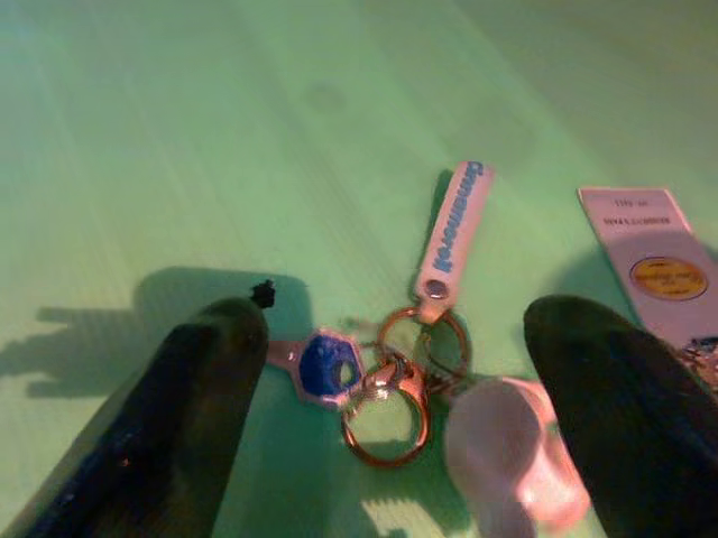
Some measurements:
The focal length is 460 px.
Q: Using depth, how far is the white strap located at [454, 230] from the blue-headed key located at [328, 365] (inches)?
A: 3 inches.
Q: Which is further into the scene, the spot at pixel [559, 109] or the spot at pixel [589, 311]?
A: The spot at pixel [559, 109].
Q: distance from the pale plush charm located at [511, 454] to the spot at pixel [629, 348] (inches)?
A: 2 inches.
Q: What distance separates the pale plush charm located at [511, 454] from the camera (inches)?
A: 5 inches.
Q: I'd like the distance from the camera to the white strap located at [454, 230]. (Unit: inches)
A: 7 inches.
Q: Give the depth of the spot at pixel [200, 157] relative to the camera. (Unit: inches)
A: 7 inches.
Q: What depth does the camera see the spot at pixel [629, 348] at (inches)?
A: 3 inches.
